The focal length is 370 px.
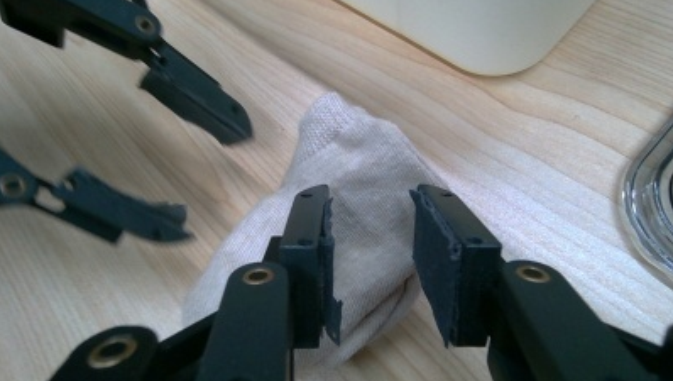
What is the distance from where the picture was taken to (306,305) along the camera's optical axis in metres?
0.07

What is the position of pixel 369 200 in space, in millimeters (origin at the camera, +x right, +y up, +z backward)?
(8, -2, -91)

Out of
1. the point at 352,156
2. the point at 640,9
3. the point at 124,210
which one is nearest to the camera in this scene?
the point at 352,156

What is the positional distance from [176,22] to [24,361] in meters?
0.17

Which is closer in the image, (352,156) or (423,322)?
(352,156)

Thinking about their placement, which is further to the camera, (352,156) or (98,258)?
(98,258)

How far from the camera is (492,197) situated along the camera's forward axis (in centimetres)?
13.4

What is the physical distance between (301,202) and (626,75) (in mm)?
147

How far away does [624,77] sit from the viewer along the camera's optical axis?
0.474ft

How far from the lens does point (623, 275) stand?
0.12 meters

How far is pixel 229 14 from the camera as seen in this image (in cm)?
19.7

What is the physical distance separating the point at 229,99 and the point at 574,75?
0.14 metres

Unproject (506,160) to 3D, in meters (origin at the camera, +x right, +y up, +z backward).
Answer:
(0.065, 0.012, -0.139)

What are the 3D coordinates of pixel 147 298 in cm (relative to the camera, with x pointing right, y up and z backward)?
(-7.2, -4.1, -14.1)

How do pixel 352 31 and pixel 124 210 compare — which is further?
pixel 352 31

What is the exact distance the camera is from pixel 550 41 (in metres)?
0.14

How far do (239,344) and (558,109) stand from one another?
14.8cm

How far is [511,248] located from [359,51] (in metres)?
0.11

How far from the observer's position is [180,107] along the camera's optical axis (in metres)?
0.13

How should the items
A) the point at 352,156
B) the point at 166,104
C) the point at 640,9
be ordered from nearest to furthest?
the point at 352,156, the point at 166,104, the point at 640,9

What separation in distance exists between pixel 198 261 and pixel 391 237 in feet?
0.28

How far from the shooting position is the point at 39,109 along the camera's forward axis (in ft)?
0.63

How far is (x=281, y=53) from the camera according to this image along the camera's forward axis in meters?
0.18
